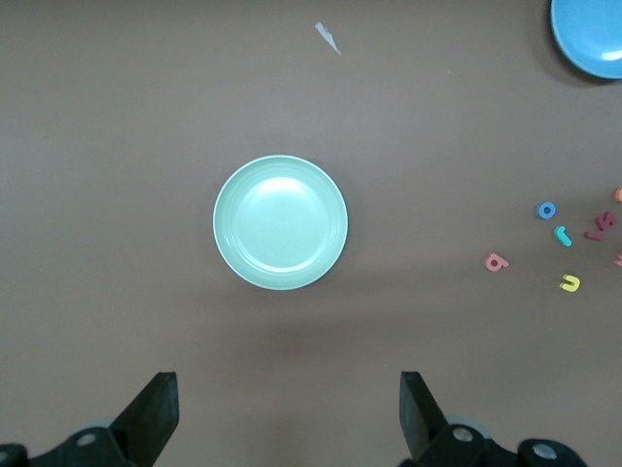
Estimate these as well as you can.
* **hand-frame displacement to the green plate @ (279, 209):** Left by 0.04 meters, up by 0.07 meters, forward by 0.41 meters
